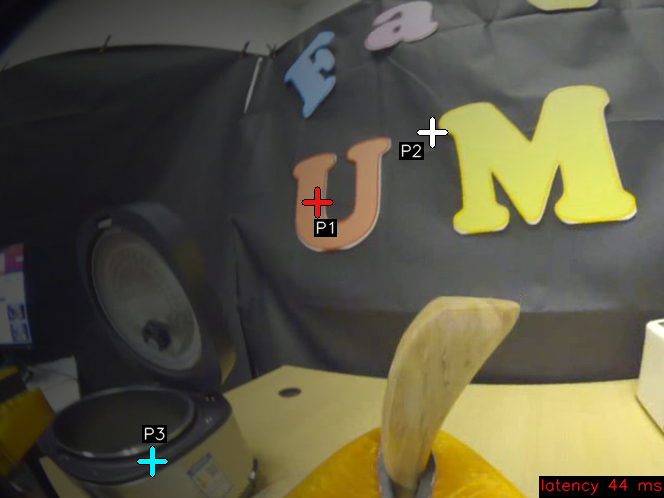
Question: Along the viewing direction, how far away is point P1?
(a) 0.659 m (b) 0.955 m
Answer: (b)

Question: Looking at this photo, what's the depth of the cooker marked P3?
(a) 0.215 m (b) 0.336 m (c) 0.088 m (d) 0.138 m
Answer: (a)

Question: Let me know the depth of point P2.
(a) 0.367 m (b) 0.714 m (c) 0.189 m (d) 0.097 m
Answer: (b)

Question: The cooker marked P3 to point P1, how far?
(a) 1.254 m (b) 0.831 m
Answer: (b)

